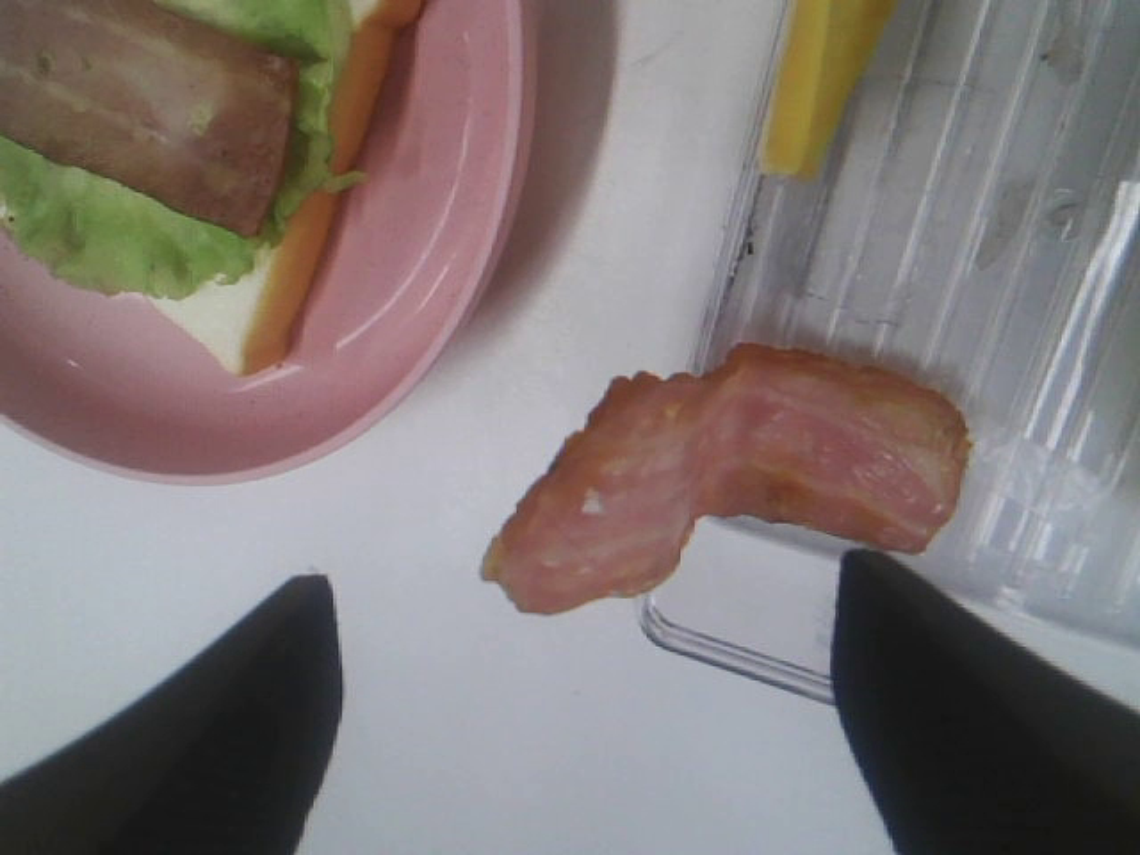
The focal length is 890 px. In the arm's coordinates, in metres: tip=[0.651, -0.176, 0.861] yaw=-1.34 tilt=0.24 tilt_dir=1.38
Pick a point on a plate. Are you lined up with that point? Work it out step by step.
Plate: pixel (104, 382)
Spot straight below the gripper: (613, 523)
Error right in the image ≈ -0.154 m
Error up in the image ≈ -0.002 m
Image right, in the arm's axes = (cos(yaw), sin(yaw)) = (cos(-1.34), sin(-1.34)) = (0.229, -0.973)
Image up, in the arm's axes = (-sin(yaw), cos(yaw)) = (0.973, 0.229)
Move = error right · image right + error up · image up = -0.154 · (0.229, -0.973) + (-0.002) · (0.973, 0.229) = (-0.037, 0.149) m
Goal = tip + move = (0.651, -0.176) + (-0.037, 0.149) = (0.614, -0.027) m
Length of the move = √((-0.037)² + 0.149²) = 0.154 m
Lined up (within 0.02 m)? 0.154 ≥ 0.02, so no
